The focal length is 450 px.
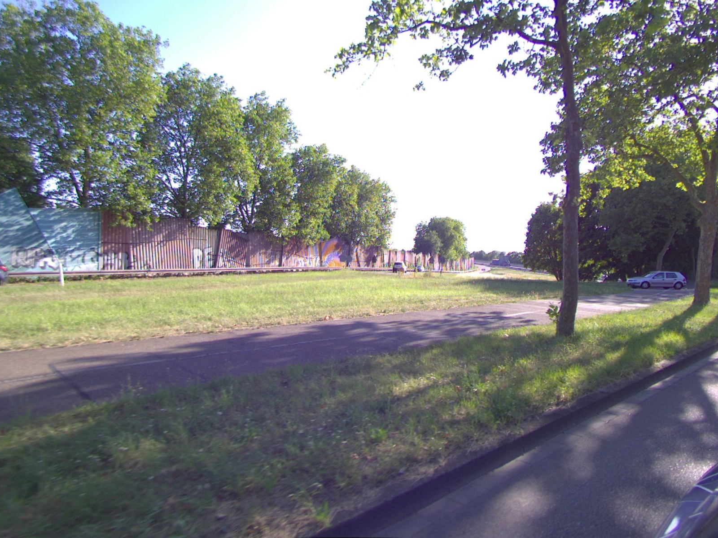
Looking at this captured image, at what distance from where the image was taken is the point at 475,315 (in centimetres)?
1234

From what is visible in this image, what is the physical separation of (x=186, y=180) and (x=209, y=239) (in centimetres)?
563

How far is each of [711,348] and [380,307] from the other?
7.74m

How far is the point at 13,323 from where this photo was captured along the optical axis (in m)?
9.18

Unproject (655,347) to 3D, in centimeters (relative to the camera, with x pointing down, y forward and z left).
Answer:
(116, 696, -456)

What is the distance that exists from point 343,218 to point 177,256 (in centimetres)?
3194

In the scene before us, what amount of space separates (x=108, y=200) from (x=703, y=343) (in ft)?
106

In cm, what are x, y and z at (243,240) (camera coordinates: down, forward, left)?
(-286, 4664, 1216)

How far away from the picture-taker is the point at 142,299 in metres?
14.9

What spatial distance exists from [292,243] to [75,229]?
28574 mm

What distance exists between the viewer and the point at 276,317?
35.5ft

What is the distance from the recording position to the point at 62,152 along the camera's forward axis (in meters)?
27.1

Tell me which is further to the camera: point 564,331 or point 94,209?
point 94,209

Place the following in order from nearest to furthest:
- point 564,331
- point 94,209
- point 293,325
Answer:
point 564,331, point 293,325, point 94,209

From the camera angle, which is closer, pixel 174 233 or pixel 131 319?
pixel 131 319

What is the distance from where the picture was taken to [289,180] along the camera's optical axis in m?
49.2

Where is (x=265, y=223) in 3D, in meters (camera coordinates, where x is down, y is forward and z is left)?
(-5.44, 54.31, 11.52)

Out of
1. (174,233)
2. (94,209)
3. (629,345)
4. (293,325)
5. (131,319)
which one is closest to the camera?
(629,345)

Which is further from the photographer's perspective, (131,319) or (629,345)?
(131,319)

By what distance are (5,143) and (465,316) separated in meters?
27.8

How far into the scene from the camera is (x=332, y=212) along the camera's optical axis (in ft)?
219

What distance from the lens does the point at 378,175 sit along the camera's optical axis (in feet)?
246

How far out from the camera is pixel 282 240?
52.5 metres
